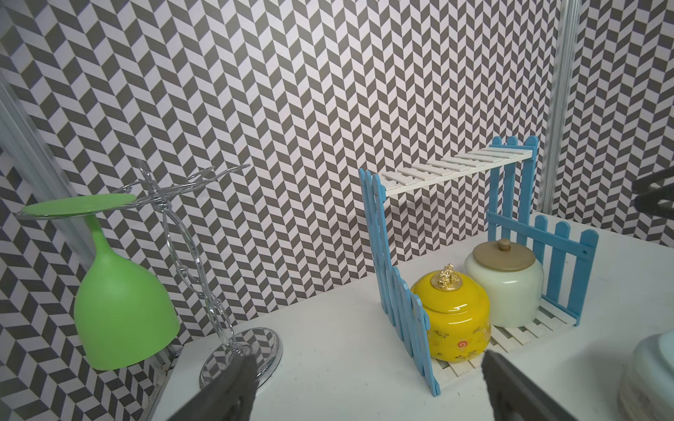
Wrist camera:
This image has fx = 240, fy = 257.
(1) Depth to the point at x=85, y=120, please. I need it in centimetres. Return JSON.
Solution: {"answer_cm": 40}
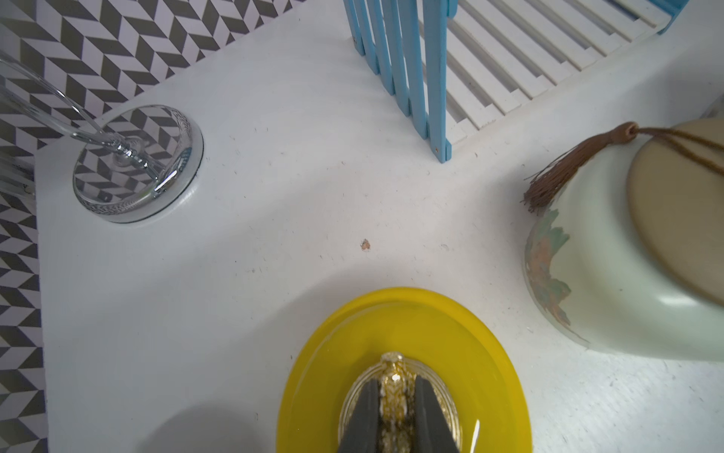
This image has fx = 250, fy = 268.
(2) Depth to the point at x=328, y=91, please. I need it in centimetres. Return JSON.
Solution: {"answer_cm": 32}
